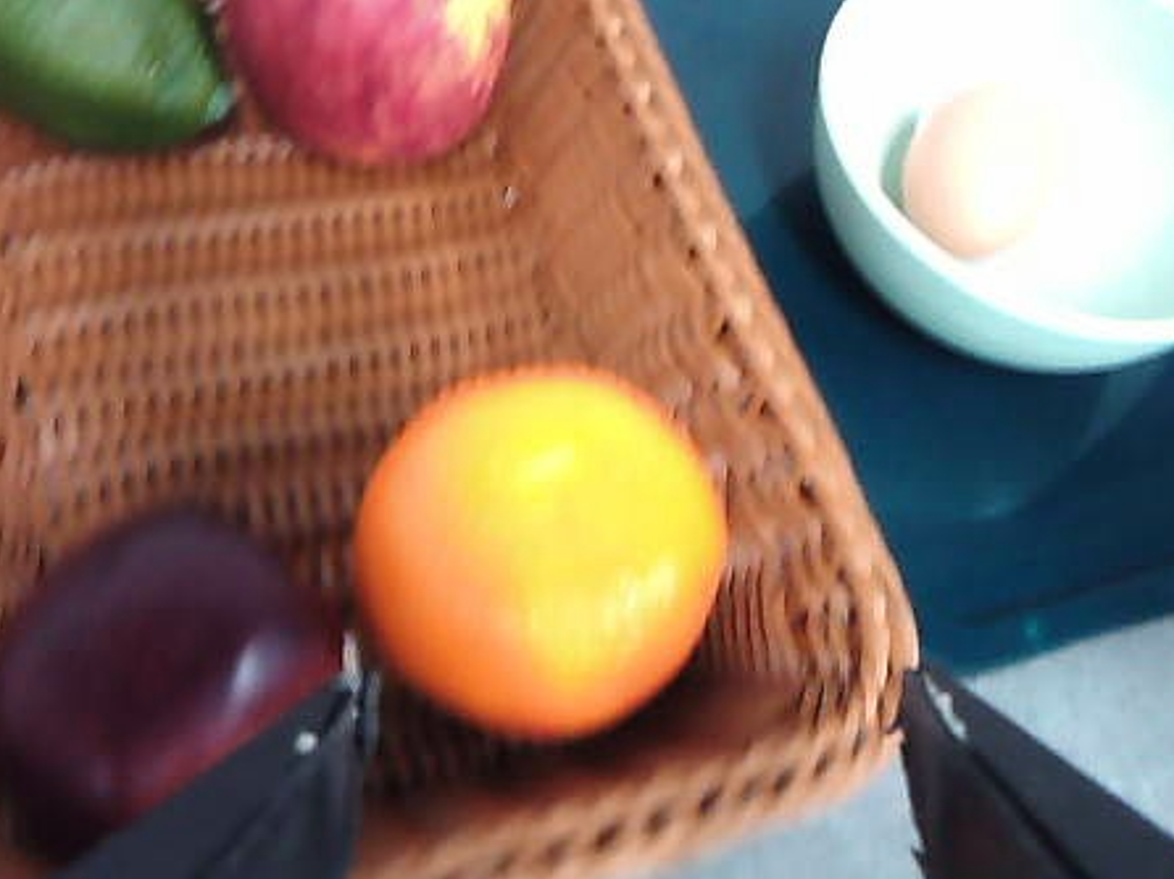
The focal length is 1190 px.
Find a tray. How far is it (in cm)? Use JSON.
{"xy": [1051, 511], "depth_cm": 33.9}
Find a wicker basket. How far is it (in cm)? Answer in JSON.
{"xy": [40, 340], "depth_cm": 29.0}
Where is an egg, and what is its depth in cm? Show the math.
Position in the image: (980, 167)
Edges: (931, 111), (1039, 219)
Apparent span = √((1039 - 931)² + (219 - 111)²) = 153 px
Physical span ≈ 4.8 cm
Depth = focal length · physical span / apparent span = 1190 · 4.8 / 153 = 37.3 cm
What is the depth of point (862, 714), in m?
0.232
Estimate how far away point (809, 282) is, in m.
0.361
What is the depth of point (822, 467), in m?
0.257
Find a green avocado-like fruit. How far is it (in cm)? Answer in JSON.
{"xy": [32, 3], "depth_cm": 27.7}
